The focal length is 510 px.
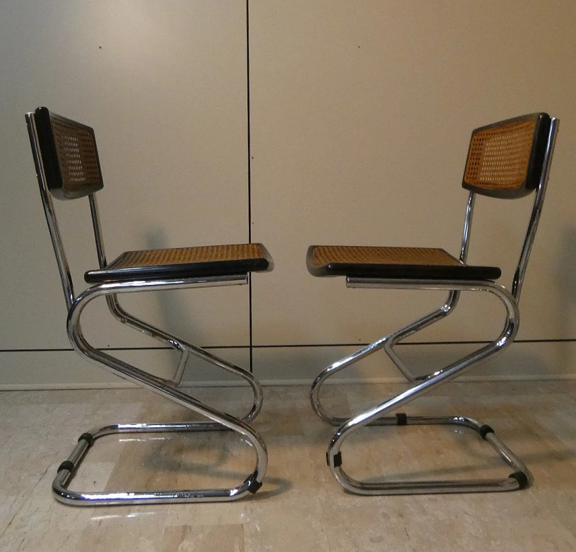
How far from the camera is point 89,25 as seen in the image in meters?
1.45

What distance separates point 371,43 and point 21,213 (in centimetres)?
115

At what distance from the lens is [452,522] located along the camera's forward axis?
1027 mm

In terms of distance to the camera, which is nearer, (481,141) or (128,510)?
(128,510)

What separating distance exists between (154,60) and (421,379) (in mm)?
1135

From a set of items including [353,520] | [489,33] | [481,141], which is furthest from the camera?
[489,33]

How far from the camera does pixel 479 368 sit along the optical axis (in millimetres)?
1722

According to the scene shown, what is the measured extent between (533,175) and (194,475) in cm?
98

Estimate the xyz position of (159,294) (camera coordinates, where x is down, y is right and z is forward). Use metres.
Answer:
(0.06, -0.40, 1.61)

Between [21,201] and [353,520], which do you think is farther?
[21,201]

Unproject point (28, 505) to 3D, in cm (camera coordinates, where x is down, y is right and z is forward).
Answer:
(48, -54, 108)

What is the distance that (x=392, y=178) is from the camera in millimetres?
1569

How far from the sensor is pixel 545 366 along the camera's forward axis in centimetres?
173

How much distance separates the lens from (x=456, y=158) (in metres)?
1.56

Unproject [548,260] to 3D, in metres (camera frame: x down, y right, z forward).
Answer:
(-0.05, 0.84, 1.66)

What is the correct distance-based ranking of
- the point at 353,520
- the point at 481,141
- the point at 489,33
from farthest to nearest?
1. the point at 489,33
2. the point at 481,141
3. the point at 353,520

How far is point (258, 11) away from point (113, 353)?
1.13 meters

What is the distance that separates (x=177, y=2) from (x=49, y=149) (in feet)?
2.46

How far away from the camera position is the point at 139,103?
1.49m

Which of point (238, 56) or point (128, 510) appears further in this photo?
point (238, 56)

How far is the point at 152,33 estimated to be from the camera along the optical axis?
1.45 meters

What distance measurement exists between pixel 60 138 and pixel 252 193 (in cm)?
64

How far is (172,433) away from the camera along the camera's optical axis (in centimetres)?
137
